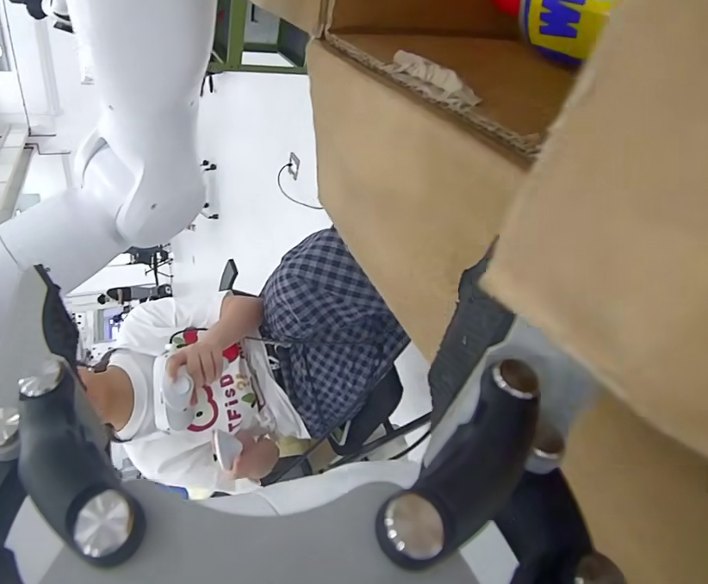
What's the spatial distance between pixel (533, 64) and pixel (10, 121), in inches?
It comes to 265.6 inches.
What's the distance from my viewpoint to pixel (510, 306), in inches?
About 3.7 inches.
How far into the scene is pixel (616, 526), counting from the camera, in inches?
Somewhere near 5.6 inches.
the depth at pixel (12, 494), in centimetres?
6.8 centimetres.
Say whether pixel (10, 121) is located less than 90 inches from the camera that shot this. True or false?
False.
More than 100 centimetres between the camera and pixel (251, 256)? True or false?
True.
